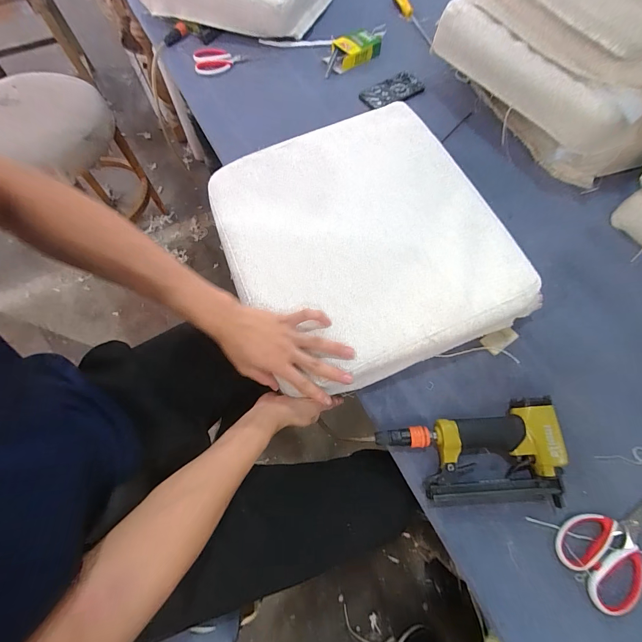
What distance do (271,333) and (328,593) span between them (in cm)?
109.9

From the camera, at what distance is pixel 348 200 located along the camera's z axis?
1.784 ft

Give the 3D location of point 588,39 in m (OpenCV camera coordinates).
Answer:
(0.465, -0.489, 0.556)

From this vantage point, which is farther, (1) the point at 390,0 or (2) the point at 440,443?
(1) the point at 390,0

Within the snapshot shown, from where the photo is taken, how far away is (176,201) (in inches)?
65.92

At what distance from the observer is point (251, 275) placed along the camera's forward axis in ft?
1.63

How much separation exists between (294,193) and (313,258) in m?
0.13

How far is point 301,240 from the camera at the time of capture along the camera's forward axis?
517 millimetres

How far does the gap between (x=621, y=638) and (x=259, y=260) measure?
67.5 centimetres

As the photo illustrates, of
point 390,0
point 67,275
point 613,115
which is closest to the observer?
point 613,115

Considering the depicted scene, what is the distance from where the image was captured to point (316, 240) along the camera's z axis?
20.29 inches

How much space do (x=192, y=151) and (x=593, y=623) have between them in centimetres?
217.3

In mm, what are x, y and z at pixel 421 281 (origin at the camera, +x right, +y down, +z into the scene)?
(151, -61, 486)

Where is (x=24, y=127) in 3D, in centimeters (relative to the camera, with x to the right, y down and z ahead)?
(-95.8, -62.6, 103.6)

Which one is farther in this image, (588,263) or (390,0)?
(390,0)

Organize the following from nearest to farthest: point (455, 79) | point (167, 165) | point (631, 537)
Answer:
point (631, 537) < point (455, 79) < point (167, 165)

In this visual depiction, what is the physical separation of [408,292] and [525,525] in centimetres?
35.9

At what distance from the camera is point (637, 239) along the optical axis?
24.81 inches

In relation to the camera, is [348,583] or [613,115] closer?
[613,115]

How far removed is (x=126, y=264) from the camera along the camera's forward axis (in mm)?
366

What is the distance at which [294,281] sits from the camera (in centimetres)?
49.4

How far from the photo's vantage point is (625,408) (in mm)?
502

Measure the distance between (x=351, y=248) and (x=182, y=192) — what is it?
1524 millimetres
